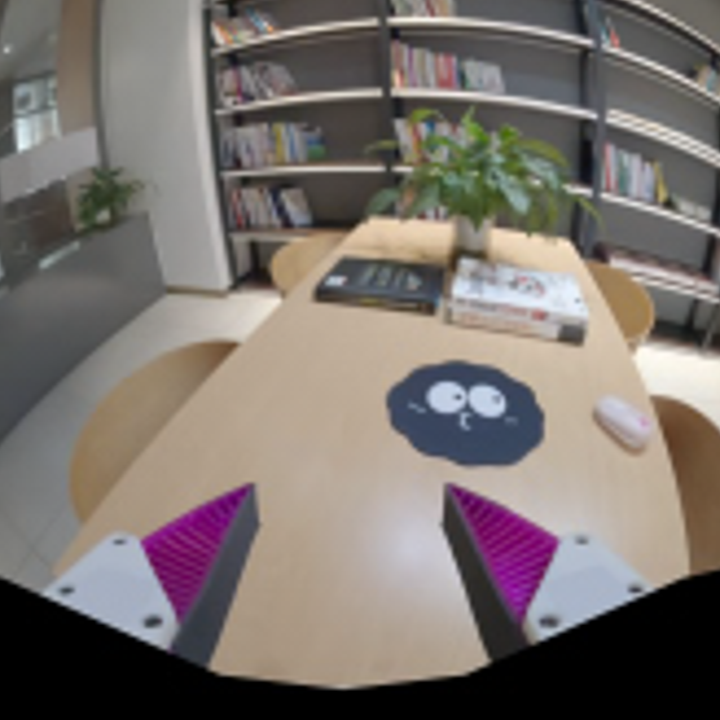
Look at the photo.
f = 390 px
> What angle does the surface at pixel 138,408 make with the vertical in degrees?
36
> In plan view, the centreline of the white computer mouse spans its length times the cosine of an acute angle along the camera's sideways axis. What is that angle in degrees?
58
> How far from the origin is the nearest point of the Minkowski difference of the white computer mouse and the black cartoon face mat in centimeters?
7.9
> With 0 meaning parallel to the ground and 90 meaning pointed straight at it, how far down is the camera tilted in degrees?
36
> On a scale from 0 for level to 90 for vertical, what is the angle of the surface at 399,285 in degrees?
1
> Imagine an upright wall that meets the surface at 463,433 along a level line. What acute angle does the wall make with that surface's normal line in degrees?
1
